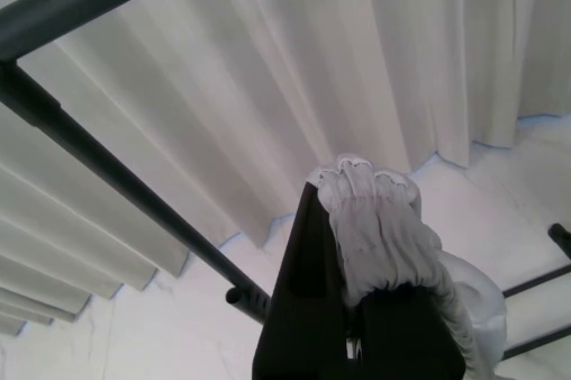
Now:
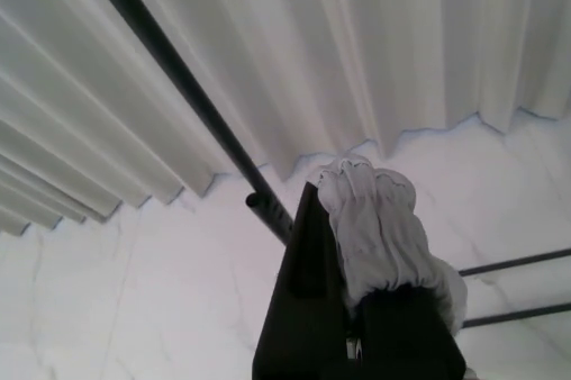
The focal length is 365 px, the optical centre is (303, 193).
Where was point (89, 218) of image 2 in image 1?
[56, 319]
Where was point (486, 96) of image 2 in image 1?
[441, 135]
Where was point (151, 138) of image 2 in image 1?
[116, 226]
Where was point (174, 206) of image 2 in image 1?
[150, 289]
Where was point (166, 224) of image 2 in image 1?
[143, 311]
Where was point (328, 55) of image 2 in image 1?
[286, 121]
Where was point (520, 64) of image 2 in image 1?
[467, 104]
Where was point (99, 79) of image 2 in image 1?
[55, 176]
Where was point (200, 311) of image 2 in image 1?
out of view
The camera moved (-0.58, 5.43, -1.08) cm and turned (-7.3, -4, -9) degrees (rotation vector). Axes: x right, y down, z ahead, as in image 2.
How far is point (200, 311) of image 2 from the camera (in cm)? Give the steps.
Match in image 1: out of view, so can't triangulate
Depth by eye ≈ 131.4 cm
